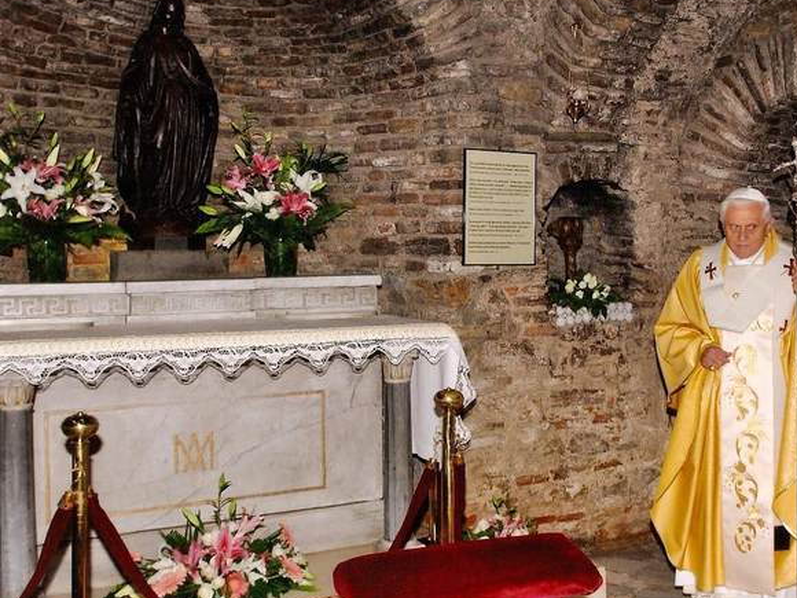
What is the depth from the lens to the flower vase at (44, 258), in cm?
552.3
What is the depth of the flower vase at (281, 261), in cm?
604.3
